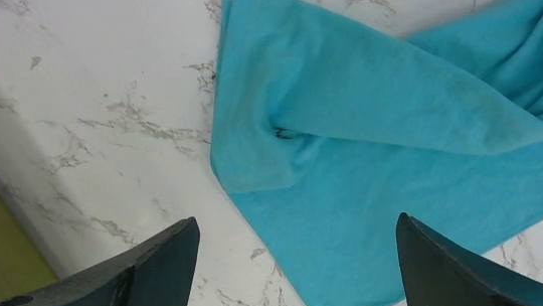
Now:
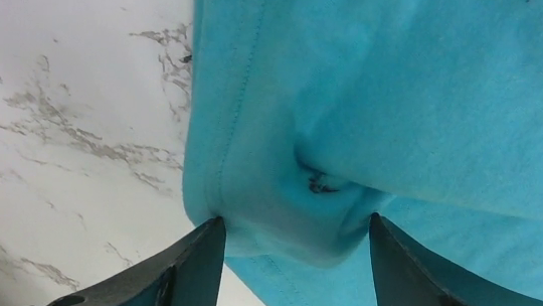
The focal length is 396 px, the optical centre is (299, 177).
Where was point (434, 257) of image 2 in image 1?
on the gripper
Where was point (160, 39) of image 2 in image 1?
[199, 68]
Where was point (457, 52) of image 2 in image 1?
[339, 62]
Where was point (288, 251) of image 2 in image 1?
[265, 178]
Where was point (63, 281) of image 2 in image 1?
[118, 233]
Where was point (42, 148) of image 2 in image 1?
[123, 135]
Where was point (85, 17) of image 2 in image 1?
[161, 59]
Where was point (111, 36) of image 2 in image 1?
[173, 68]
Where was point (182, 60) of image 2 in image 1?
[210, 78]
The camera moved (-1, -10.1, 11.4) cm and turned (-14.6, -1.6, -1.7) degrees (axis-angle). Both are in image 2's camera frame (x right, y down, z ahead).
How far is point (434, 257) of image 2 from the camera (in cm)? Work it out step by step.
Match in image 1: it moves with the camera, so can't triangulate
Estimated depth ≈ 10.2 cm
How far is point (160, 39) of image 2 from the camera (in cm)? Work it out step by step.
Match in image 1: (199, 68)
Lens distortion: small
Without the rotation = (199, 68) rotated by (14.6, 1.6, 1.7) degrees = (205, -54)
Parallax in y = -54 - 39 = -93 px
Pixels from centre = -54 - 177 = -231 px
Depth = (focal length · move down - pixels from centre · move ahead) / parallax = (396 · (-10.1) - (-231) · 11.4) / (-93) = (-3999.6 - (-2633.4)) / (-93) = -1366.2 / (-93) = 14.7 cm
